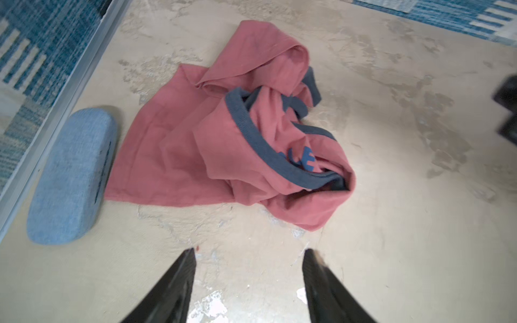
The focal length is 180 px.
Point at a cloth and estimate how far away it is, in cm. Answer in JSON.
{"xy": [179, 151], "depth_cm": 24.5}
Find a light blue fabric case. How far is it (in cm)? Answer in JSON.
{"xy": [69, 179], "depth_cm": 21.0}
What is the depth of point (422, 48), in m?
0.380
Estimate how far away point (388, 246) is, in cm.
26.0
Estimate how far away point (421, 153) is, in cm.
30.8
